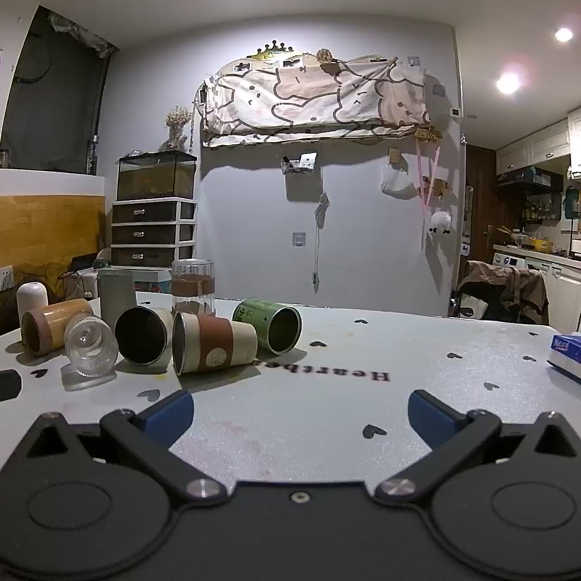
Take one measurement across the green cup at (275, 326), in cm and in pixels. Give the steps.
Real size ~ 10.8 cm
Edge pixels: (236, 308), (298, 337)
Apparent size = sqrt((298 - 236)**2 + (337 - 308)**2) = 68 px
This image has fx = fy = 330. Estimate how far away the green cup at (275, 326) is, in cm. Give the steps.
Depth = focal length * real size / apparent size = 330 * 10.8 / 68 = 52.4 cm
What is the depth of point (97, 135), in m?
1.339
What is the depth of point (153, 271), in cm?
117.2
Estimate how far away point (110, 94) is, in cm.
128.2
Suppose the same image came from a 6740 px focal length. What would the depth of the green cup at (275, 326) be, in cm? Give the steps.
Depth = focal length * real size / apparent size = 6740 * 10.8 / 68 = 1070.5 cm
